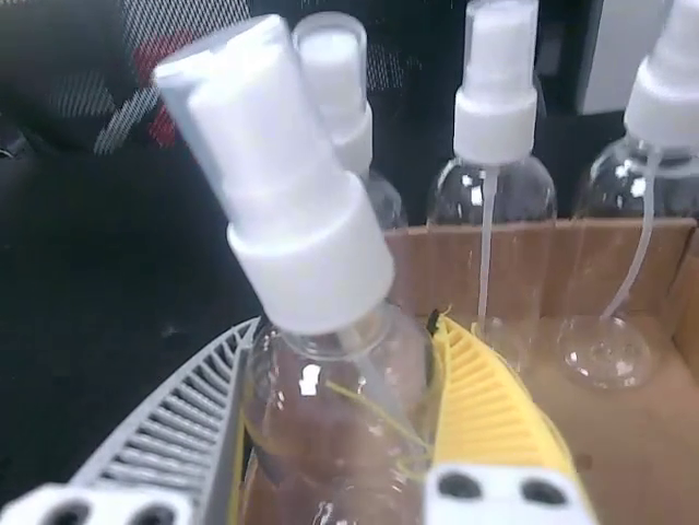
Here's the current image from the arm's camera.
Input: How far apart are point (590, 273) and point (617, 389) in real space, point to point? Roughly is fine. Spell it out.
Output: two inches
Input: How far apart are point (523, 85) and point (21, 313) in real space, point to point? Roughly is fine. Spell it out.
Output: twelve inches
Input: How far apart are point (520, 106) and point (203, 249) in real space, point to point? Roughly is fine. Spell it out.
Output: nine inches
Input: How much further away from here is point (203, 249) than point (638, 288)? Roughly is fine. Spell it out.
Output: six inches
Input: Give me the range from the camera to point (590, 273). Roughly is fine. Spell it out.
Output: seven inches
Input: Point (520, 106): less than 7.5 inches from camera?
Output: yep
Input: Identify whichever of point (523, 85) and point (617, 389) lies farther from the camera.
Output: point (617, 389)
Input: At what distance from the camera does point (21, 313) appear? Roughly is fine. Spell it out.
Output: twelve inches
